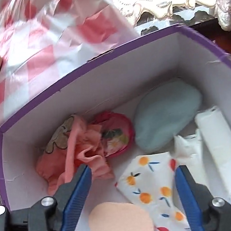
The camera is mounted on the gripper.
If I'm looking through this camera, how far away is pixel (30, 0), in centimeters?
31.5 cm or so.

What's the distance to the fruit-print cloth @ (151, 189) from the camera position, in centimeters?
Looks like 20.4 cm.

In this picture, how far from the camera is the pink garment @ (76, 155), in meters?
About 0.230 m from the camera.

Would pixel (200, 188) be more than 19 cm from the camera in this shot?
nope

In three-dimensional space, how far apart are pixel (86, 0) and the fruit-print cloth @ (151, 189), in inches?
Just about 12.0 in.

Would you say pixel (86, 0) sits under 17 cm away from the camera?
nope

